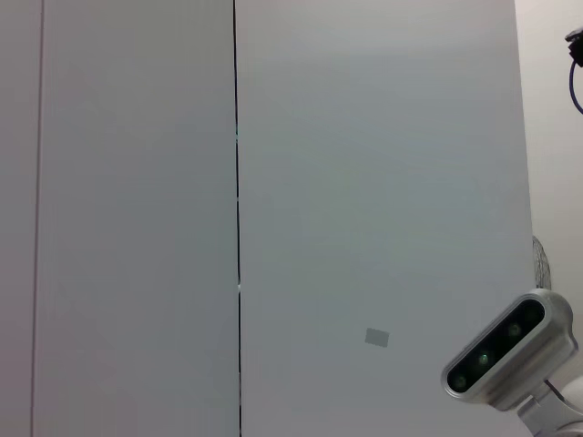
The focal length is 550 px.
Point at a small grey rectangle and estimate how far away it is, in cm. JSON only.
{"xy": [377, 337], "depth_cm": 77.5}
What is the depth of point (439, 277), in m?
0.76
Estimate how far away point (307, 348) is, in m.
0.81
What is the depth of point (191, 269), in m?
0.71
